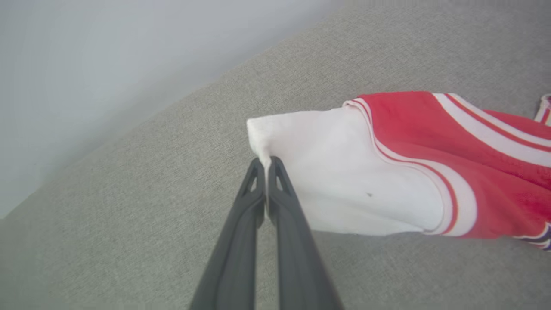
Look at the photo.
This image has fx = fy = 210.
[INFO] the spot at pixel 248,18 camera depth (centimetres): 39
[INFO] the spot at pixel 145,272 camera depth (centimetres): 18
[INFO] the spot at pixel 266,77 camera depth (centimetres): 25
